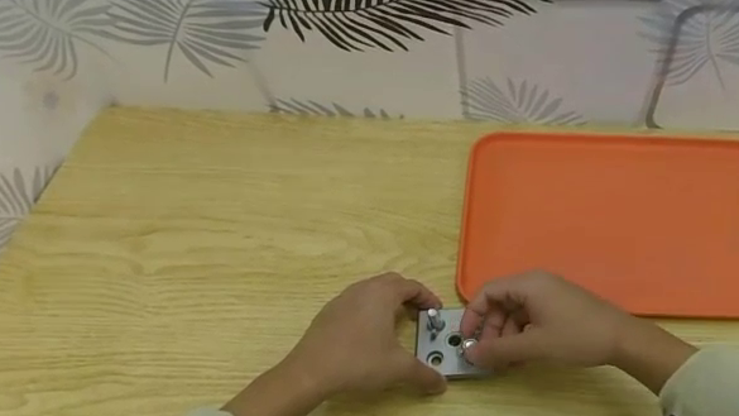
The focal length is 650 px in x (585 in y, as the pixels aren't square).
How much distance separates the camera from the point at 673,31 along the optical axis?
0.519 meters

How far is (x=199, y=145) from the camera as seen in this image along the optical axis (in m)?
0.741

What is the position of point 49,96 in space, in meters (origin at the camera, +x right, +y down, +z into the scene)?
(-0.295, -0.121, 0.716)

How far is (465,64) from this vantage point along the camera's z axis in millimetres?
624

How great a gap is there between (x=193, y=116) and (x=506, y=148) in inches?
13.73

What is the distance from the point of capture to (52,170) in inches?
28.96

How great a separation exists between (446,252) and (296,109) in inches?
10.17

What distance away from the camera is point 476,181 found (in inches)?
24.63

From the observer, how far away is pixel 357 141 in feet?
2.338

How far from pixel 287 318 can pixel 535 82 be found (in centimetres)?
32.8

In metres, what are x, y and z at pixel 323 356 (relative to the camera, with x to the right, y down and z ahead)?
(-0.027, 0.106, 0.455)

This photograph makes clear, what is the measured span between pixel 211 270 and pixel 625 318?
0.371 metres

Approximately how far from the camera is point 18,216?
69.5cm

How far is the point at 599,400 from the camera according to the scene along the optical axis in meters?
0.496

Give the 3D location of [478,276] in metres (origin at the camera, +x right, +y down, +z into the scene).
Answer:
(0.093, 0.066, 0.567)

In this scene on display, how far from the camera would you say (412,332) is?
1.836 feet
